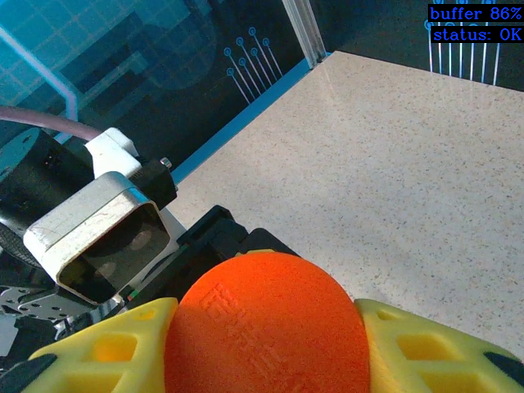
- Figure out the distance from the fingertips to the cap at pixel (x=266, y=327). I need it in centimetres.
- 1.8 cm
